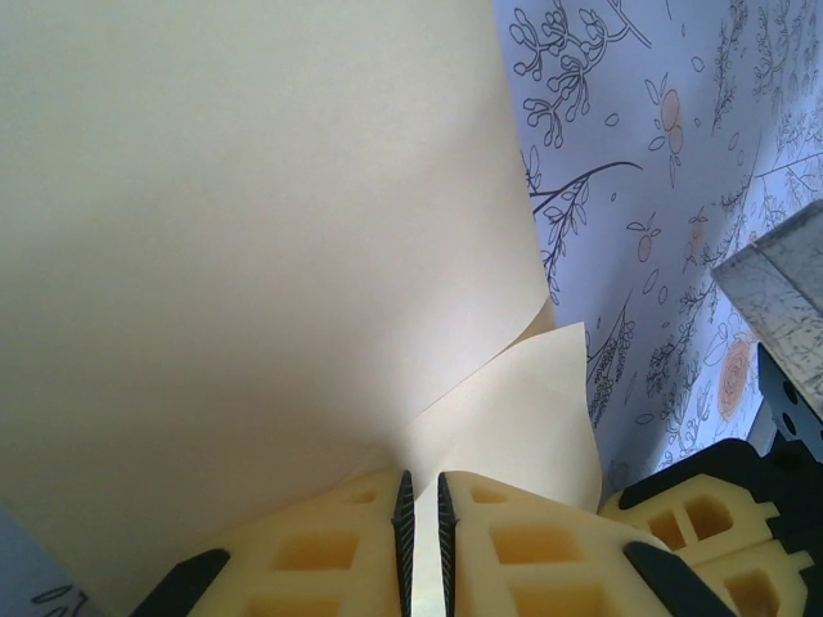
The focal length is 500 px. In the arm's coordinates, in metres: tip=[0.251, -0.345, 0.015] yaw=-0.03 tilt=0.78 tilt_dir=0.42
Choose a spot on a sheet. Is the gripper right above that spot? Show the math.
Sheet: pixel (259, 232)
Where the gripper would land: (410, 484)
Gap right in the image ≈ -0.027 m
Gap up in the image ≈ 0.048 m
Image right, in the arm's axes = (cos(yaw), sin(yaw)) = (cos(-0.03), sin(-0.03)) = (1.000, -0.030)
Image up, in the arm's axes = (-sin(yaw), cos(yaw)) = (0.030, 1.000)
Move = gap right · image right + gap up · image up = -0.027 · (1.000, -0.030) + 0.048 · (0.030, 1.000) = (-0.026, 0.049) m
New position = tip + move = (0.251, -0.345) + (-0.026, 0.049) = (0.225, -0.296) m
Distance to move = √((-0.026)² + 0.049²) = 0.055 m
Lined up (within 0.02 m)? 0.055 ≥ 0.02, so no
